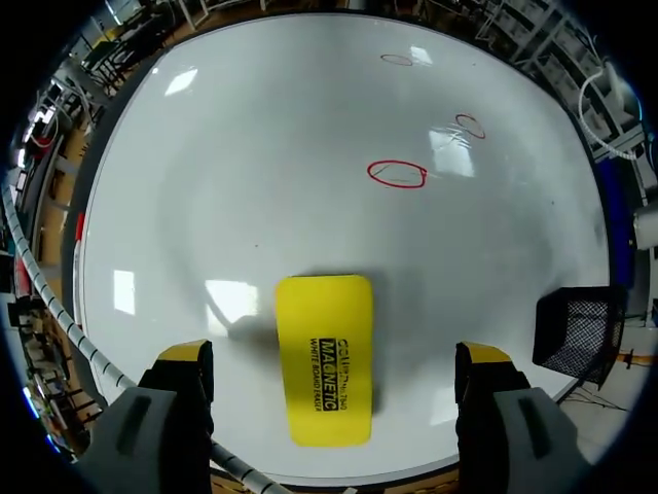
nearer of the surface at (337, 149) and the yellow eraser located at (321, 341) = the yellow eraser located at (321, 341)
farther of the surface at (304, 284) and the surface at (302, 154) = the surface at (302, 154)
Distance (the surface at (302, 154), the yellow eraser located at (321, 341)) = 12cm
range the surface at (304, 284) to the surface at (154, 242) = 13cm
